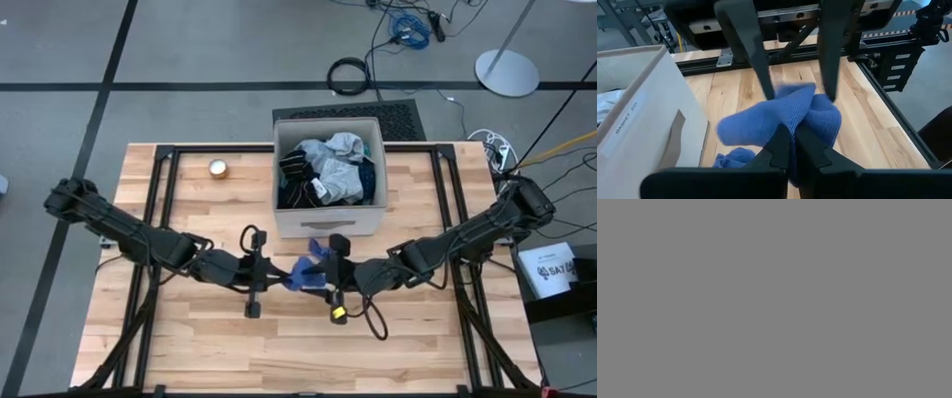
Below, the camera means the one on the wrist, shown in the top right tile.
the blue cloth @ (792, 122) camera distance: 0.3 ft
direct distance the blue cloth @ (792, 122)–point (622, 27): 10.6 ft
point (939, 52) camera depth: 6.9 ft
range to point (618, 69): 1.2 ft
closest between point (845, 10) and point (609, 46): Point (845, 10)
